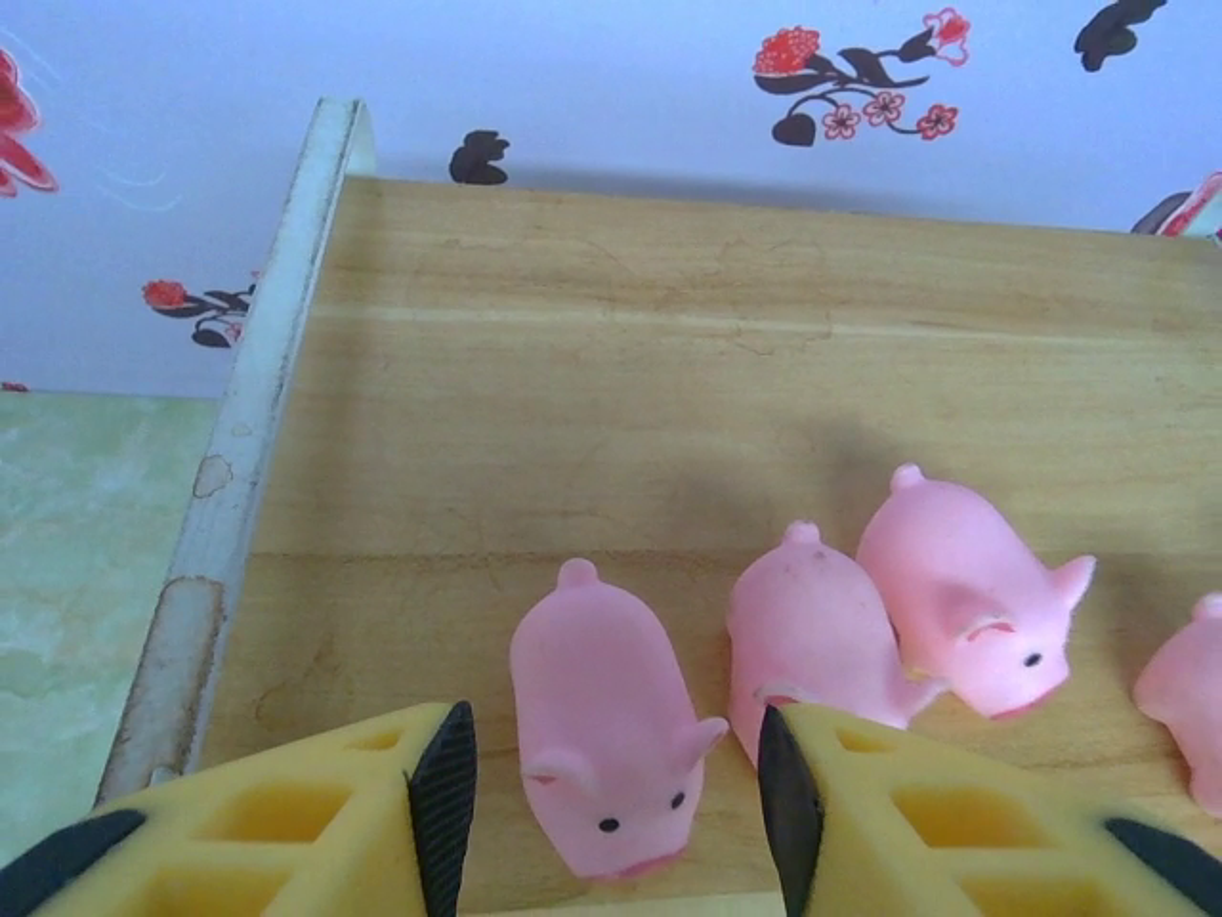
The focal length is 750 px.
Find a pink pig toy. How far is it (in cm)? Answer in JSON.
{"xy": [613, 740], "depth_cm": 11.3}
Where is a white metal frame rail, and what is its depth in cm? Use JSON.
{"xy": [167, 707], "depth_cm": 11.0}
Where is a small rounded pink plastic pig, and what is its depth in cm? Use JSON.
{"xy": [1177, 692], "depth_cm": 14.5}
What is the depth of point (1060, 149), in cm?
42.4
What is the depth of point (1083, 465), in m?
0.19
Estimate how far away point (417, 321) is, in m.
0.19
